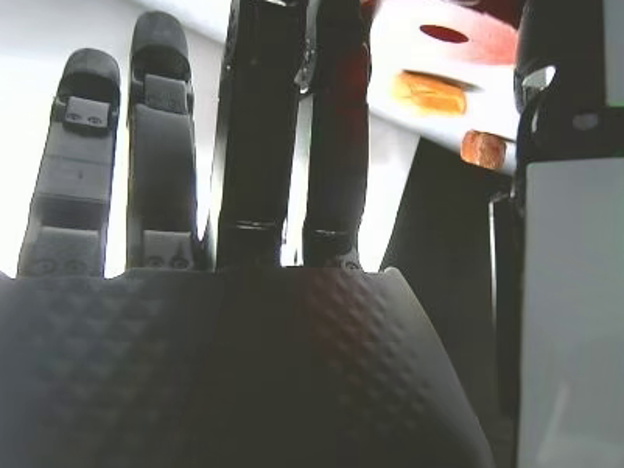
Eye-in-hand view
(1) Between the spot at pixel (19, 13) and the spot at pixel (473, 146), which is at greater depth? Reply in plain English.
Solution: Depth comparison of the spot at pixel (19, 13) and the spot at pixel (473, 146): the farther is the spot at pixel (473, 146).
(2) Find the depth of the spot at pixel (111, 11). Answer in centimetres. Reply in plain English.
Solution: The camera sees the spot at pixel (111, 11) at a depth of 34.2 centimetres.
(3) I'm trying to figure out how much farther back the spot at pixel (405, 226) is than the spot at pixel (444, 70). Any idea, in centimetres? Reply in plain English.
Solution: How much farther the spot at pixel (405, 226) is than the spot at pixel (444, 70) from the camera: 38.9 centimetres.
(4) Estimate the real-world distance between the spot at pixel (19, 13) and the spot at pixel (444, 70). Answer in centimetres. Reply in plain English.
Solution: Between the spot at pixel (19, 13) and the spot at pixel (444, 70), the distance is 26.4 centimetres.
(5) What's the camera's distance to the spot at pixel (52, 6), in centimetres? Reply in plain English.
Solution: Looking through the camera, the spot at pixel (52, 6) is about 31.7 centimetres away.
